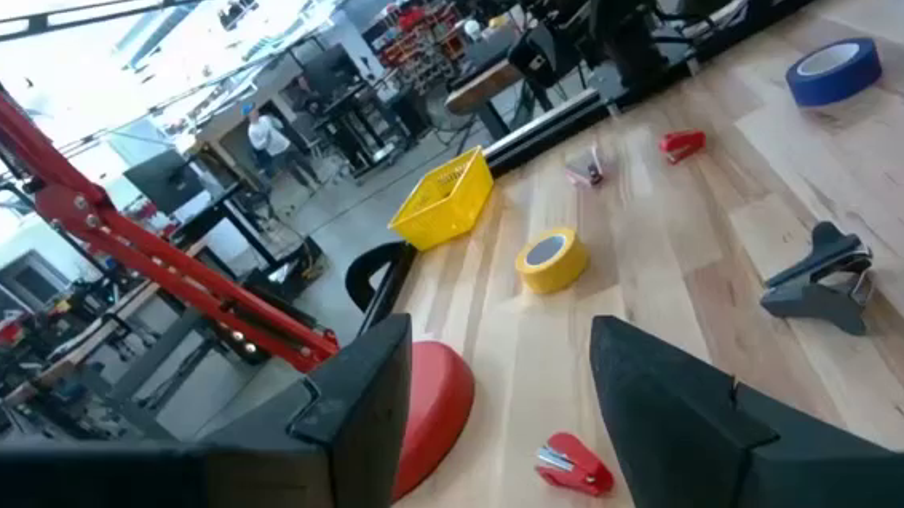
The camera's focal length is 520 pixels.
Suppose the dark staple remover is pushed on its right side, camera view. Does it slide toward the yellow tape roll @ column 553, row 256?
yes

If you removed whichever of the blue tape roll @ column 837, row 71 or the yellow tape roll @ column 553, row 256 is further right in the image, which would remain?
the yellow tape roll

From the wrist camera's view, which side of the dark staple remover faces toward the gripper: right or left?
left

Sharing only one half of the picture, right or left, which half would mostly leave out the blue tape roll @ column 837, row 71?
left

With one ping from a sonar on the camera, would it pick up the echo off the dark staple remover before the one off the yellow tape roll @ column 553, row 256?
yes

